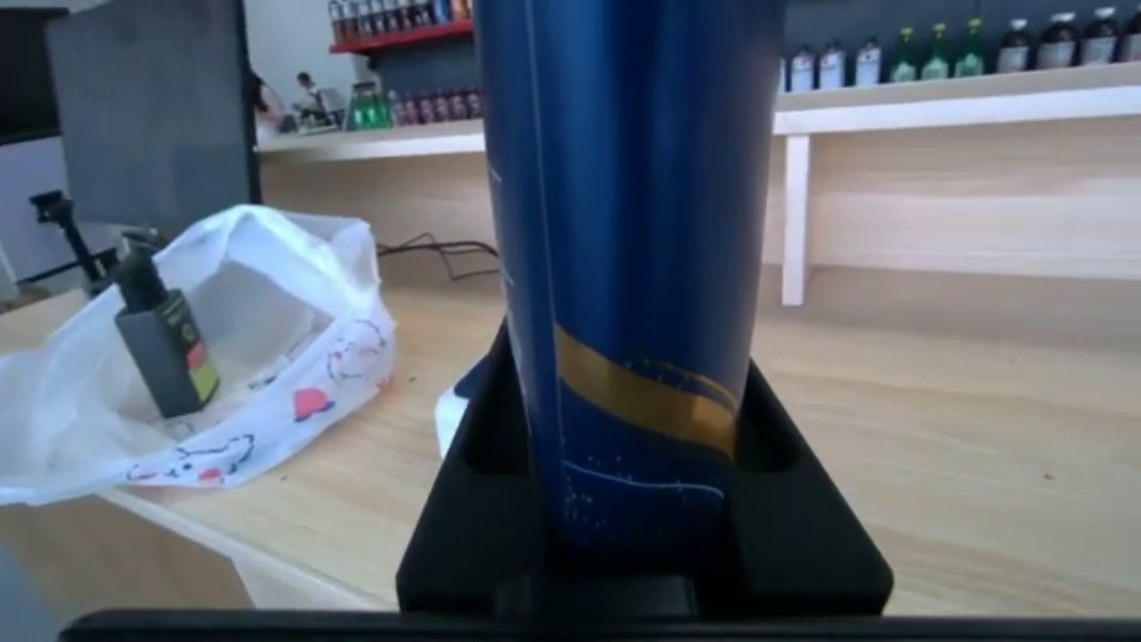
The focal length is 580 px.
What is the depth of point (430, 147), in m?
0.650
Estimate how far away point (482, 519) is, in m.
0.073
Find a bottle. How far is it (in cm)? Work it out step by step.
Position in the image: (155, 323)
Edges: (127, 259), (197, 410)
Size in the image = sqrt((197 - 127)**2 + (410 - 259)**2) = 166 px
Physical size ~ 14.0 cm
Distance = focal length * physical size / size in the image = 580 * 14.0 / 166 = 48.9 cm
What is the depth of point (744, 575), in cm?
6.6
